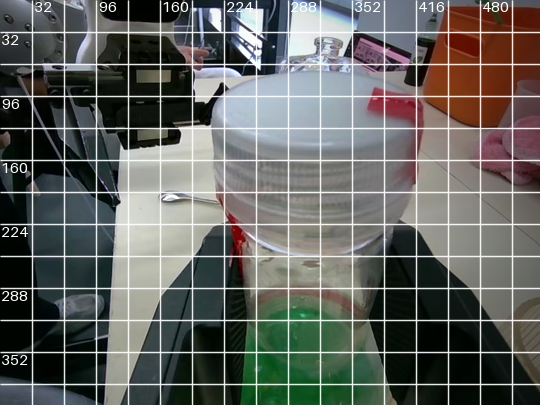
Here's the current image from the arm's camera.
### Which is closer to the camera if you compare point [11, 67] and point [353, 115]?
Point [353, 115]

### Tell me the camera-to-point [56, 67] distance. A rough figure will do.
About 14cm

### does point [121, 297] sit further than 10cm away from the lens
Yes

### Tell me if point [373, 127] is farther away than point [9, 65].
No

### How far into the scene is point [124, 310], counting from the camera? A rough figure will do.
About 23cm

